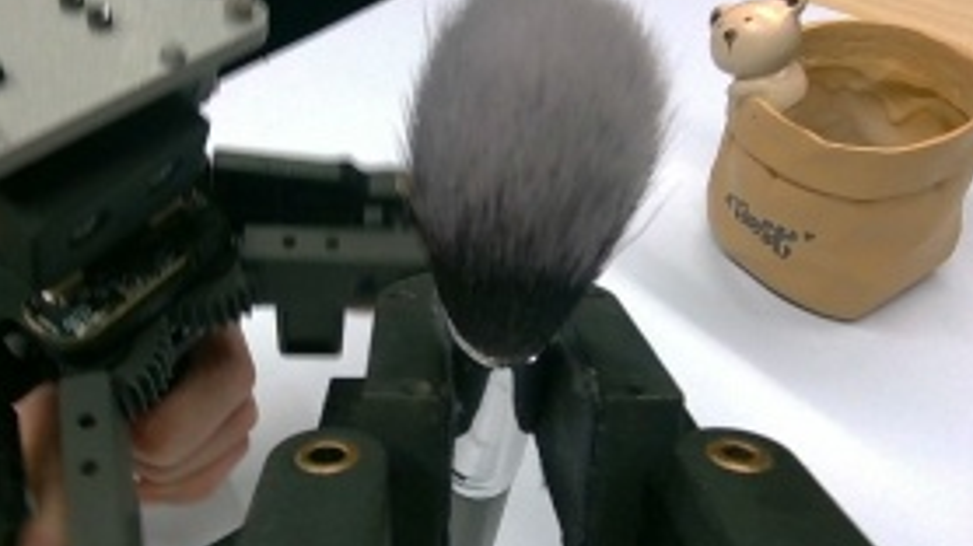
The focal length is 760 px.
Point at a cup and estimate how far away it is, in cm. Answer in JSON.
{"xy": [848, 173], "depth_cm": 22.5}
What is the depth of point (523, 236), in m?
0.06
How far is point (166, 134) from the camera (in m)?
0.16
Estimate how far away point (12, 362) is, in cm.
16.3
